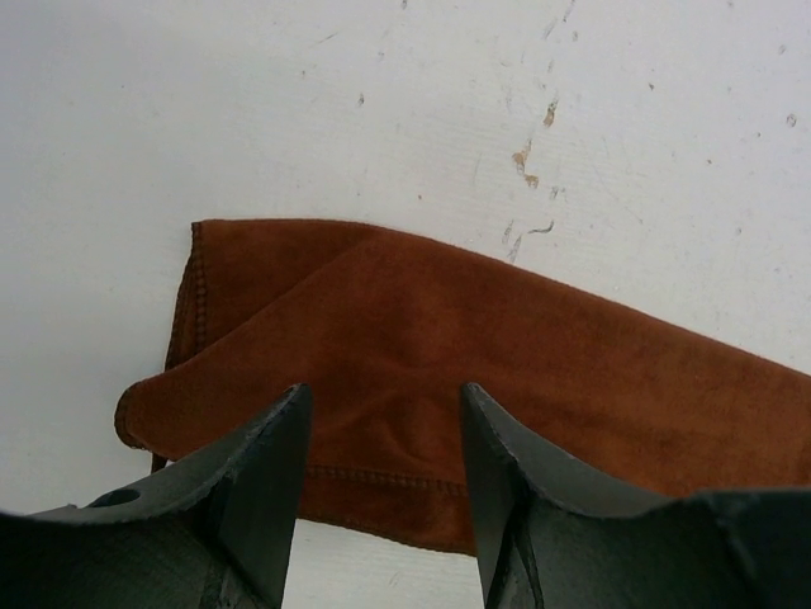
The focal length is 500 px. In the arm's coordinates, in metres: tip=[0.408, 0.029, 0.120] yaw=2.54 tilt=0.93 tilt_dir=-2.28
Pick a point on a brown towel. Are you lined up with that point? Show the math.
Brown towel: pixel (384, 317)
Spot straight below the gripper: (366, 373)
Error right in the image ≈ 0.009 m
Error up in the image ≈ 0.028 m
Image right, in the arm's axes = (cos(yaw), sin(yaw)) = (cos(2.54), sin(2.54)) = (-0.824, 0.566)
Image up, in the arm's axes = (-sin(yaw), cos(yaw)) = (-0.566, -0.824)
Move = error right × image right + error up × image up = 0.009 × (-0.824, 0.566) + 0.028 × (-0.566, -0.824) = (-0.023, -0.018) m
New position = tip + move = (0.408, 0.029) + (-0.023, -0.018) = (0.385, 0.011) m
Distance to move = √((-0.023)² + (-0.018)²) = 0.029 m
Lined up (within 0.02 m)? 0.029 ≥ 0.02, so no
